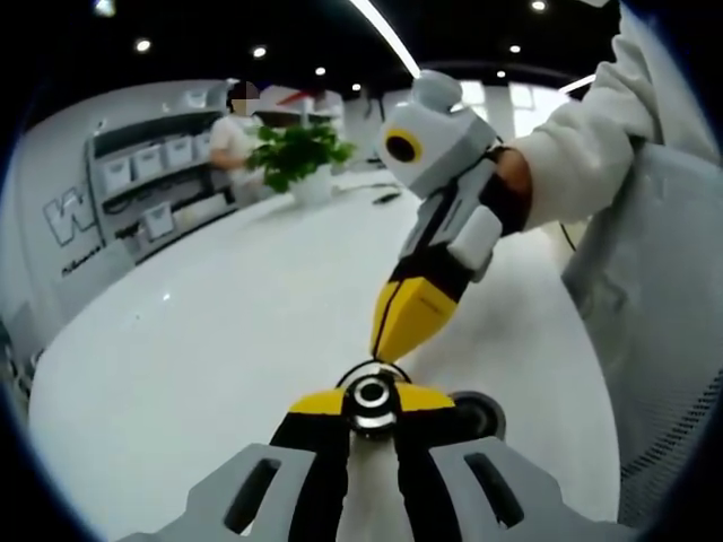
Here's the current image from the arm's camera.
Query: Give me the depth of pixel (551, 353). Report lengths in inches. Round it.
Result: 5 inches.
Query: Is pixel (349, 120) farther from the camera than pixel (516, 177), or is it the other way around?
Result: Pixel (349, 120).
Query: pixel (540, 173) vs pixel (167, 226), which is further away
Result: Pixel (167, 226).
Query: Find the distance between pixel (433, 189) and the camera. Report lengths in inches. Round it.
Result: 7 inches.
Query: Checking: how far is pixel (394, 342) from my camera right now (inches)? Round it.
Result: 5 inches.
Query: How far apart are pixel (349, 120) and pixel (433, 189) in real space, point to point (inches)? Round it.
Result: 191 inches.
